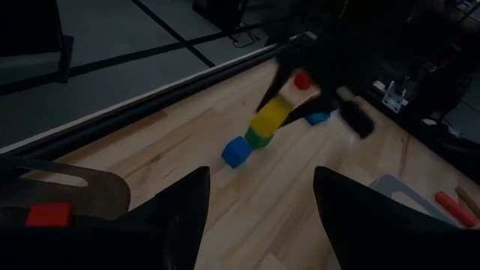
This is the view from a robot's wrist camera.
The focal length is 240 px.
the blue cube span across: 4 centimetres
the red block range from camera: 21 centimetres
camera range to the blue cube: 34 centimetres
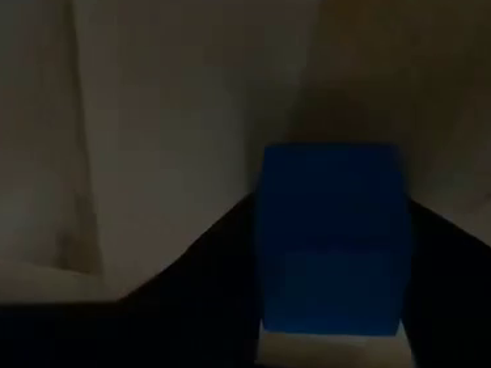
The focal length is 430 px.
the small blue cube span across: 3 centimetres
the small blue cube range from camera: 8 centimetres
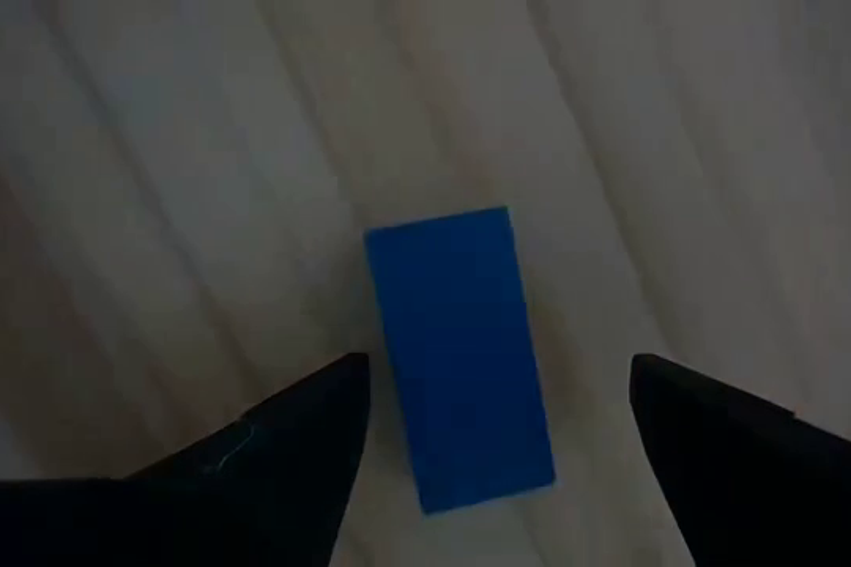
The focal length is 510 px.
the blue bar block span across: 3 centimetres
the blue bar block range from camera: 10 centimetres
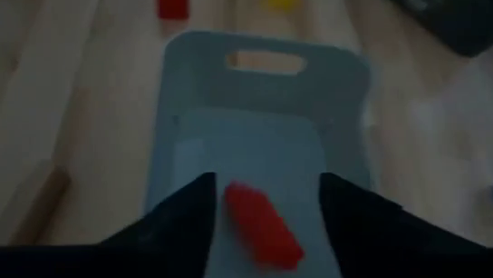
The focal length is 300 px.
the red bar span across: 3 centimetres
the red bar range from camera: 19 centimetres
